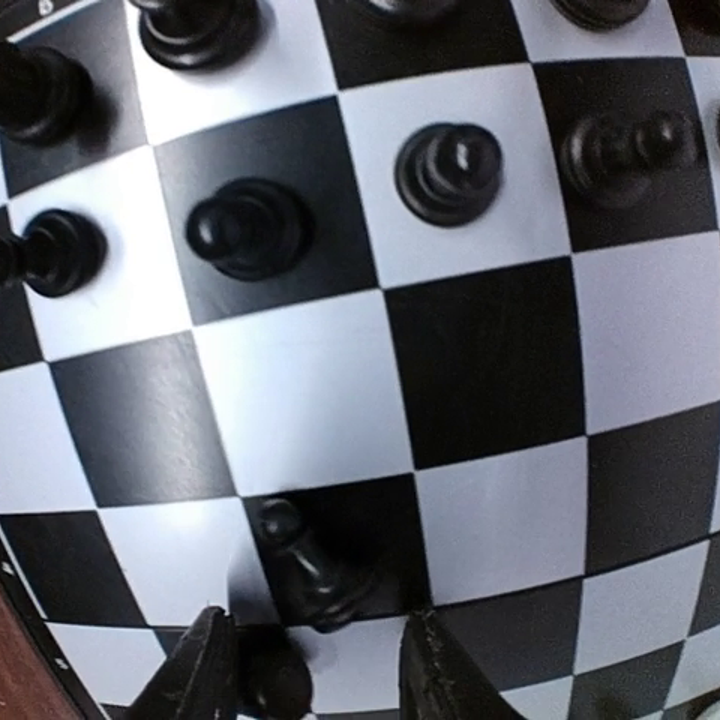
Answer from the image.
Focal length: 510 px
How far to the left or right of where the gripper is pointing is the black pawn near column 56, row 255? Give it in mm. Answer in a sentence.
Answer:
Lining my fingers up with the black pawn near column 56, row 255 takes a sideways move of 42 millimetres to the left.
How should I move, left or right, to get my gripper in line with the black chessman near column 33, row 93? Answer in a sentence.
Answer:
To center on the black chessman near column 33, row 93, the arm must translate left.
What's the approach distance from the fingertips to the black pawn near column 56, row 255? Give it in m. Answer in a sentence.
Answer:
Looking down the gripper's axis, the fingertips are behind the black pawn near column 56, row 255 by 0.012 metres.
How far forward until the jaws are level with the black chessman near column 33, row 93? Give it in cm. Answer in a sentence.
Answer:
Looking down the gripper's axis, the fingertips are behind the black chessman near column 33, row 93 by 1.5 centimetres.
